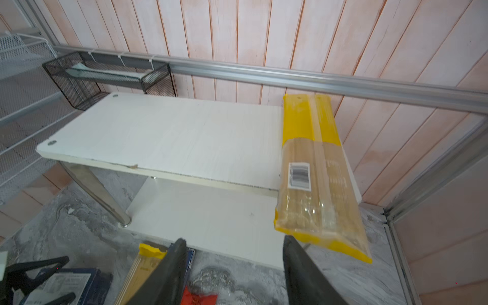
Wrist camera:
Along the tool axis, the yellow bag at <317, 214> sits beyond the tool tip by 2.4 inches.
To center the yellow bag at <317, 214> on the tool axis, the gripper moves 3.4 inches right and 1.6 inches down.
